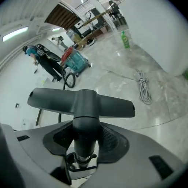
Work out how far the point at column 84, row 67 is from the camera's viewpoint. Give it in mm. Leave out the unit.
901
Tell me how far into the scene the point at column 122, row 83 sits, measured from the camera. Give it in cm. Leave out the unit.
47.1
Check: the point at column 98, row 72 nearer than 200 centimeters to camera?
Yes
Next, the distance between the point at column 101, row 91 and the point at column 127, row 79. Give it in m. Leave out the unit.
0.263
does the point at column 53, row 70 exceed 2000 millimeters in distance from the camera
No
